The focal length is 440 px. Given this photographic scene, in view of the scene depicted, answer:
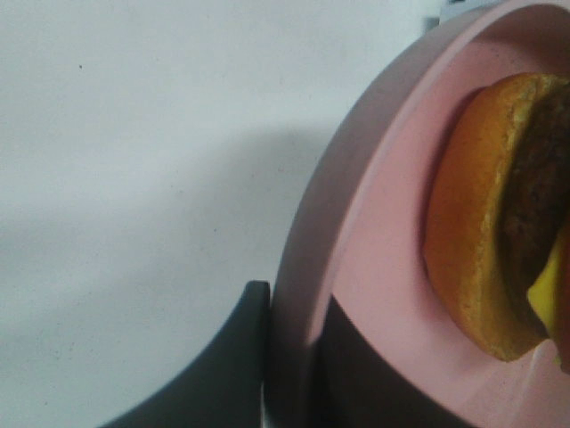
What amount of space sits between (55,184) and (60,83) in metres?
0.048

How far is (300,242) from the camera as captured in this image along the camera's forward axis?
0.313 feet

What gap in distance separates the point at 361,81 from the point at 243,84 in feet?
0.356

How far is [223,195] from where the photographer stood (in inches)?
10.98

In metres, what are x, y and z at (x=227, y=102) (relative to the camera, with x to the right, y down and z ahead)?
(-0.035, -0.057, 0.271)

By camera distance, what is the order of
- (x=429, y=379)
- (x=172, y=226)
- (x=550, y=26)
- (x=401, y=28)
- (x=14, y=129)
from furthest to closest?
(x=401, y=28)
(x=172, y=226)
(x=14, y=129)
(x=429, y=379)
(x=550, y=26)

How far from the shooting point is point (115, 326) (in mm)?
248

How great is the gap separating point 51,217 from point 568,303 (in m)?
0.215

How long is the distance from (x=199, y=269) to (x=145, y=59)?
126 mm

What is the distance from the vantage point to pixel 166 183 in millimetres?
254

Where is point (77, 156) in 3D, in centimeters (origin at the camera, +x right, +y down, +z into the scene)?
(-10.3, -2.0, 22.2)

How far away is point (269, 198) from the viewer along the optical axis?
30.3 cm

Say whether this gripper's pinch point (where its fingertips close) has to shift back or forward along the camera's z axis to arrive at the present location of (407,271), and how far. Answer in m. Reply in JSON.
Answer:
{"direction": "forward", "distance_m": 0.035}

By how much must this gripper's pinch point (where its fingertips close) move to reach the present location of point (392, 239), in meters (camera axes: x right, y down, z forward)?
(0.036, -0.017, 0.028)

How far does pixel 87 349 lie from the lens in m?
0.240

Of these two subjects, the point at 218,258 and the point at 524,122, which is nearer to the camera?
the point at 524,122

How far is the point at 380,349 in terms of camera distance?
14.9 centimetres

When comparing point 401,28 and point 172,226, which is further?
point 401,28

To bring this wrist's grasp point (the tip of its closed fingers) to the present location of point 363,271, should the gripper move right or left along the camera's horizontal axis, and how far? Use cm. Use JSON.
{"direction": "right", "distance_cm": 2.5}

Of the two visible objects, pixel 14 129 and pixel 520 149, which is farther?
pixel 14 129

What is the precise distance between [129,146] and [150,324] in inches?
4.09

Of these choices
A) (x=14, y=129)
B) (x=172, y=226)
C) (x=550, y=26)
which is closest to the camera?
(x=550, y=26)

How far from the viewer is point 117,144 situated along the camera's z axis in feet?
0.765

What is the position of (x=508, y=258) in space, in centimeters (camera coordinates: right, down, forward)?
(7.0, 1.9, 14.2)

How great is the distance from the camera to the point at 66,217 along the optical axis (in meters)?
0.223

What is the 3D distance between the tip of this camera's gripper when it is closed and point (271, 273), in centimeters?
19.5

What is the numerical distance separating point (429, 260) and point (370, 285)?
0.026m
